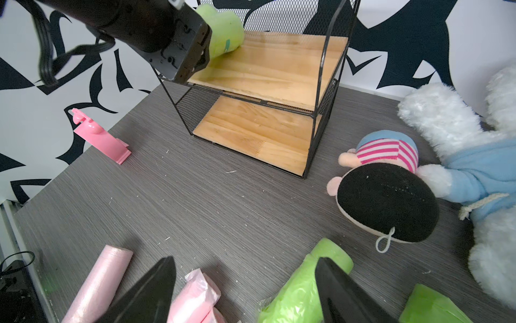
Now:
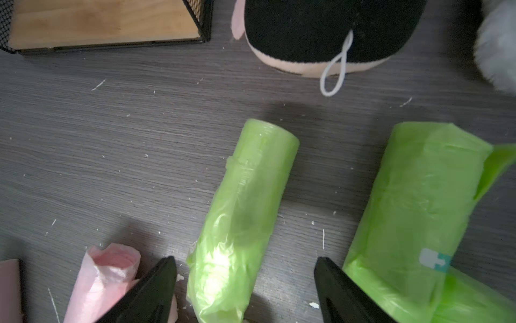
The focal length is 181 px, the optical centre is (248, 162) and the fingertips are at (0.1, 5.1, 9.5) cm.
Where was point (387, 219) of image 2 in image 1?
out of view
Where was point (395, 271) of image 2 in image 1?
out of view
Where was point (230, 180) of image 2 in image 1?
[308, 269]
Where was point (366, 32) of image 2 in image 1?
[401, 230]
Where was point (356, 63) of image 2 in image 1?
[396, 239]
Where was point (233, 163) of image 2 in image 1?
[311, 259]
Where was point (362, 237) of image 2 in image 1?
out of view
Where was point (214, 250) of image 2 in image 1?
[289, 309]
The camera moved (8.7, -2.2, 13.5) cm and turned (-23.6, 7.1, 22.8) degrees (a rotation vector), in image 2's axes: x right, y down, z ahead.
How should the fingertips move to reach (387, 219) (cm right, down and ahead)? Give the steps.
Match in image 1: out of view, so can't triangulate
Depth ≈ 12.2 cm
Right of the camera ≈ 9.5 cm
Down from the camera ≈ 3.5 cm
Offset = (right, down, depth) - fingertips = (9.5, 3.5, 12.2) - (0.1, 5.1, 9.5) = (9.4, -1.6, 2.7) cm
Would closing now pinch that exact spot? no
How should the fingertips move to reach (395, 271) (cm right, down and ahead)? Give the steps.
Match in image 1: out of view, so can't triangulate
Depth ≈ 11.3 cm
Right of the camera ≈ 9.2 cm
Down from the camera ≈ 6.3 cm
Offset = (right, down, depth) - fingertips = (9.2, 6.3, 11.3) - (0.1, 5.1, 9.5) = (9.1, 1.2, 1.8) cm
Would closing now pinch that exact spot? no
